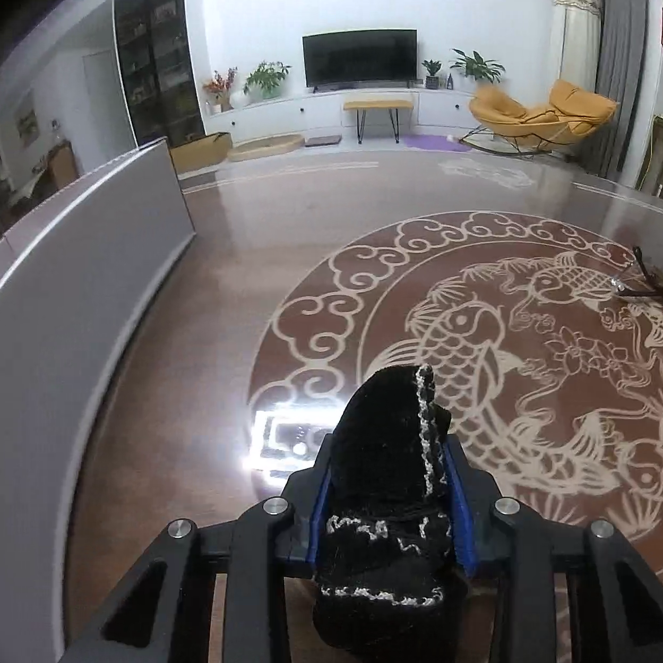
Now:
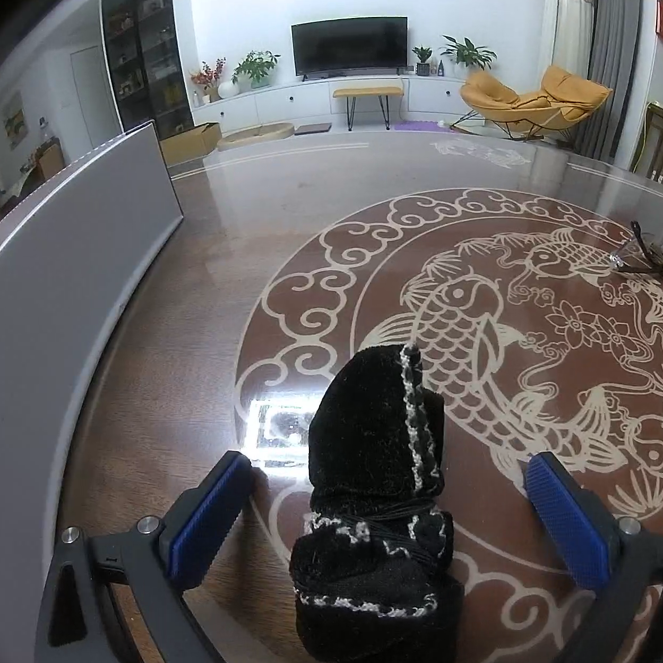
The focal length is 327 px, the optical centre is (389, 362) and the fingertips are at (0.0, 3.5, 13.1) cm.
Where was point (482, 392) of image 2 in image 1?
[480, 417]
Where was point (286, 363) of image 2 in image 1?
[296, 386]
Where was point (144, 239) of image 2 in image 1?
[157, 255]
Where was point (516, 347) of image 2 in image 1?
[515, 374]
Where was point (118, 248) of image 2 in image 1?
[132, 265]
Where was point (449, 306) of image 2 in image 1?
[452, 332]
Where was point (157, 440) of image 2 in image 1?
[168, 456]
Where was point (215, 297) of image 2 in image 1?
[226, 318]
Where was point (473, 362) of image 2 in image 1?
[474, 388]
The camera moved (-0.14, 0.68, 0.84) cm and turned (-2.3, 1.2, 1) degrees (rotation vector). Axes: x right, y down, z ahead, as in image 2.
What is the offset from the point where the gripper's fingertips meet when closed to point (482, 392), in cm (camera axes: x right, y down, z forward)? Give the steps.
Match in image 1: (480, 417)
Lens distortion: too large to triangulate
Estimated depth ≈ 15.3 cm
Right of the camera = (x − centre x) × depth / focal length = (482 − 389) × 15.3 / 327 = 4.4 cm
Down from the camera = (y − centre y) × depth / focal length = (392 − 362) × 15.3 / 327 = 1.4 cm
From the fingertips = (right, down, depth) − fingertips = (4.4, 1.4, 15.3) − (0.0, 3.5, 13.1) = (4.4, -2.1, 2.2) cm
If I closed now, would that point be between the fingertips? no
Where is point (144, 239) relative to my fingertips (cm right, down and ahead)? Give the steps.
Match in image 1: (157, 255)
Lens distortion: too large to triangulate
Estimated depth ≈ 20.4 cm
Right of the camera ≈ -20.7 cm
Down from the camera ≈ -10.4 cm
From the fingertips = (right, down, depth) − fingertips = (-20.7, -10.4, 20.4) − (0.0, 3.5, 13.1) = (-20.7, -13.9, 7.3) cm
If I closed now, would that point be between the fingertips? no
